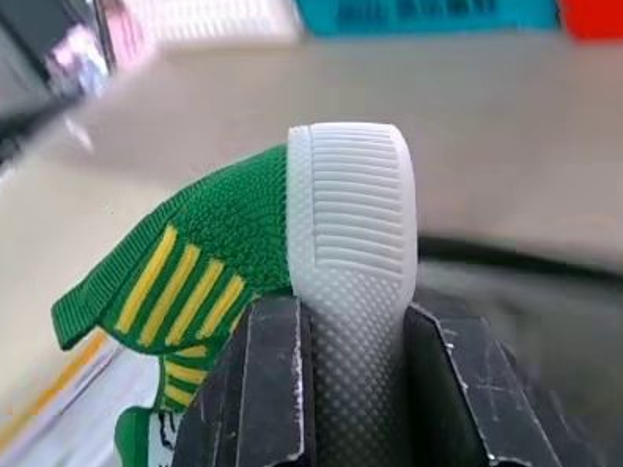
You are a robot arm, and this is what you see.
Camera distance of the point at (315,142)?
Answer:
102 millimeters
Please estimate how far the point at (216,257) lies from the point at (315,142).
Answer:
26 millimeters
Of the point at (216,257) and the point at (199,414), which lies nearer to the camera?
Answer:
The point at (199,414)
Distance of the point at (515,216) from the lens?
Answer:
263 millimeters
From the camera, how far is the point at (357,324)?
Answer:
86 millimeters
